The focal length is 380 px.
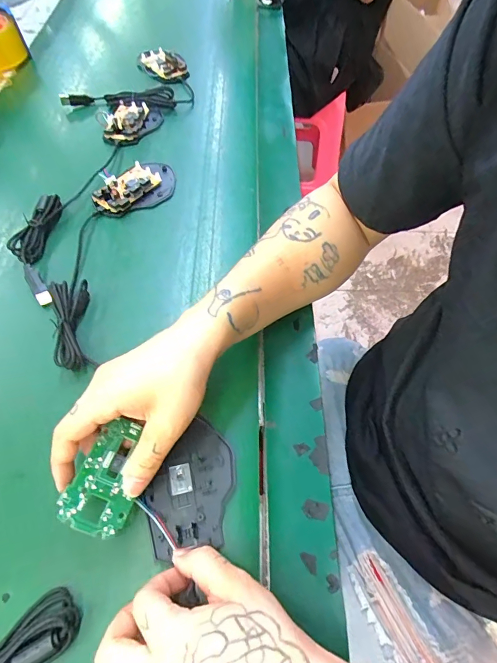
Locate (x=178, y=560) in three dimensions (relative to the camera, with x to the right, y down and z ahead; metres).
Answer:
(-0.048, 0.155, 0.259)

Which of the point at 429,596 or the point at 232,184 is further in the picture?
the point at 232,184

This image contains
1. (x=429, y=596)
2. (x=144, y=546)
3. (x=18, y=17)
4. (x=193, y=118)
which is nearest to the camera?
(x=144, y=546)

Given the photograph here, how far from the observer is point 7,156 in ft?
1.91

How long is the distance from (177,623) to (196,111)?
614 millimetres

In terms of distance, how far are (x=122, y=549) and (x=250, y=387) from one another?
0.527 feet

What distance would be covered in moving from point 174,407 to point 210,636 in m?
0.13

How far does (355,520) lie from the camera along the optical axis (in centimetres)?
43.1

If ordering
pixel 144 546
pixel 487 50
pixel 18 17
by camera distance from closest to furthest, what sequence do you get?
1. pixel 487 50
2. pixel 144 546
3. pixel 18 17

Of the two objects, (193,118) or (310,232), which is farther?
(193,118)

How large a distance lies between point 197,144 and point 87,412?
0.42 metres

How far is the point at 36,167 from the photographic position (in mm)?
622

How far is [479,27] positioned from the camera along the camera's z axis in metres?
0.21

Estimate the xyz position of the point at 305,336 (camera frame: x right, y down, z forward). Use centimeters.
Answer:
(5.5, 0.5, 36.6)

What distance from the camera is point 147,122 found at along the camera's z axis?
21.52 inches

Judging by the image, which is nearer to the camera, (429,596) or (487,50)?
(487,50)

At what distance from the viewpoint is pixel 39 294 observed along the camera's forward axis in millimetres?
386

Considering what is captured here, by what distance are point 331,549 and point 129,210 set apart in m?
0.41

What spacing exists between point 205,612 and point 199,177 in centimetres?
45.2

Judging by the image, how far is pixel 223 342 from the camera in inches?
11.19

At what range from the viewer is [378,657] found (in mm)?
373

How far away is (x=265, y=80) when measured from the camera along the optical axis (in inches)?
23.47

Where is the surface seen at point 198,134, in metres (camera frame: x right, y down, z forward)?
(-0.072, -0.282, 0.546)
